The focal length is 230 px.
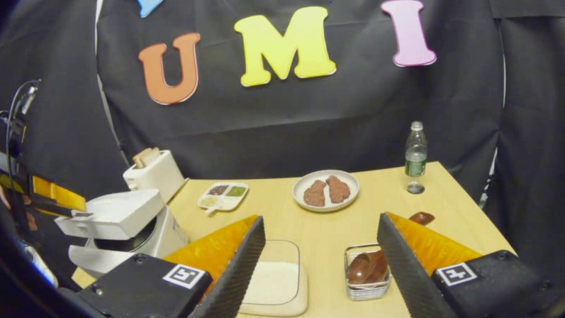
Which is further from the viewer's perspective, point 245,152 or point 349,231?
point 245,152

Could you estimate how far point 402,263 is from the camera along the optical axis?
0.093m

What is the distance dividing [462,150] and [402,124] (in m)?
0.328

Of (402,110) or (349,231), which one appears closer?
(349,231)

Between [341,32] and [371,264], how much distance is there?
77.9 cm

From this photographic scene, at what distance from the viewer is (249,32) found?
71.9 centimetres

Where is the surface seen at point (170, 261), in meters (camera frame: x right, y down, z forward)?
(-0.056, 0.058, 0.092)

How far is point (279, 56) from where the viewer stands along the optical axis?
73.8 centimetres

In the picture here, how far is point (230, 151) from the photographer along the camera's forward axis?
2.930ft

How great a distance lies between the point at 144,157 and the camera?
2.299ft

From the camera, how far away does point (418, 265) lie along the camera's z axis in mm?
78

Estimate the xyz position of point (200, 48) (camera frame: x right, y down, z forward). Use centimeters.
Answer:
(-33.8, -46.3, 75.1)

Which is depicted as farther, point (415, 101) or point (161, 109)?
point (161, 109)

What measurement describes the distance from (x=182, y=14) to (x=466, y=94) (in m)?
1.202

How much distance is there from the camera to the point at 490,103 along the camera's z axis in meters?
0.615

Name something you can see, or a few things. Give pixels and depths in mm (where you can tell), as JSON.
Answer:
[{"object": "chopstick holder", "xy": [368, 274], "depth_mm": 285}, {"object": "rice cooker", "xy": [120, 222]}, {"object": "flat rice container", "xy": [276, 286], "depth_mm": 374}]

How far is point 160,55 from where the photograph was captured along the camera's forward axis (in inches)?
29.90

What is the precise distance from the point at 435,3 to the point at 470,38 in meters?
0.209
